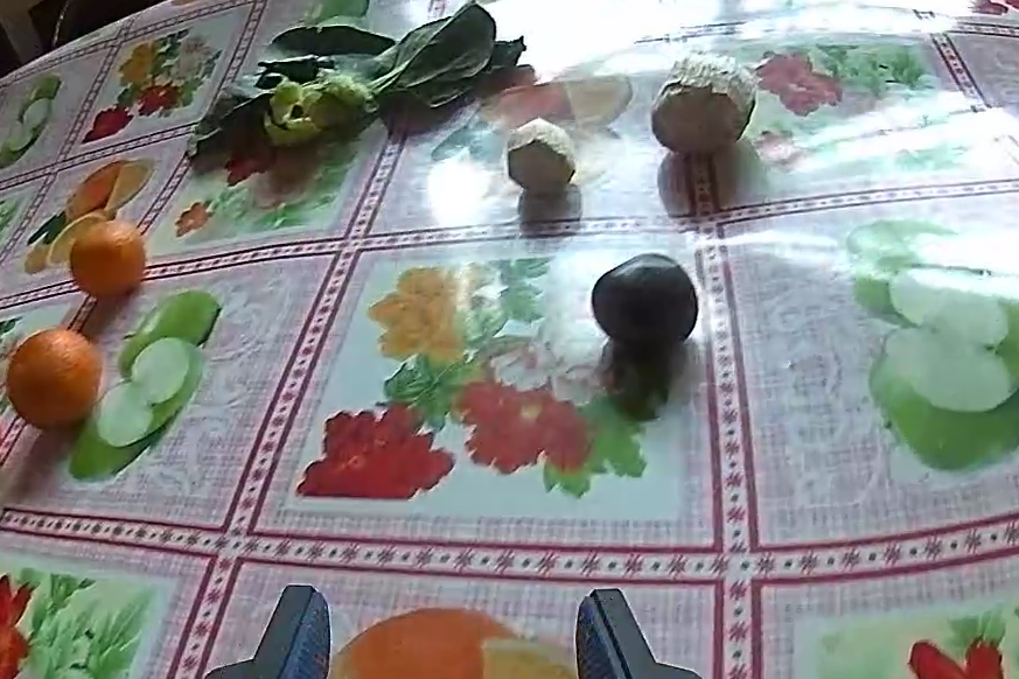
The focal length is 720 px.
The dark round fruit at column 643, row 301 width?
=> Something like 2.7 cm.
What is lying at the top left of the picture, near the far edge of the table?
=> A bunch of leafy greens
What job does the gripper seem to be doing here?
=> Probably picking up produce from a table
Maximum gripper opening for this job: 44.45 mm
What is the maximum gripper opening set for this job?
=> The maximum gripper opening is 44.45 mm.
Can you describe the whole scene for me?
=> A gripper with two dark fingertips faces a table covered in a shiny cloth printed with flowers and fruit. Two orange fruits, a dark round item, two pale rounded items and a bunch of leafy greens are spread out on it. Bright light reflects off the far side of the table.
